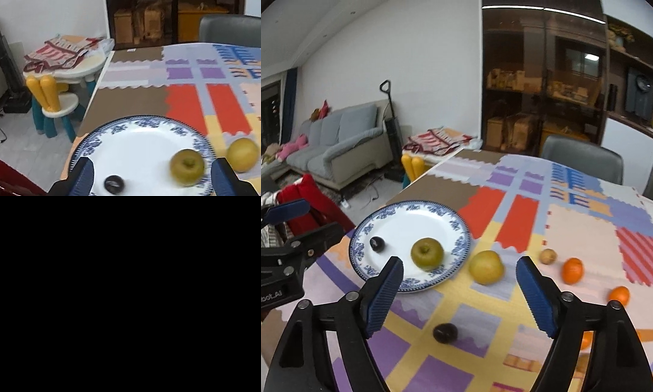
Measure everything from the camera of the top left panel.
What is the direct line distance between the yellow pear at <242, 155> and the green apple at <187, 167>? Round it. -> 0.08m
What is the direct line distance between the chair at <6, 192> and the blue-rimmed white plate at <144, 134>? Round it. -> 0.28m
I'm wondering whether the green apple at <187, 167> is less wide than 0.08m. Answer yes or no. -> yes
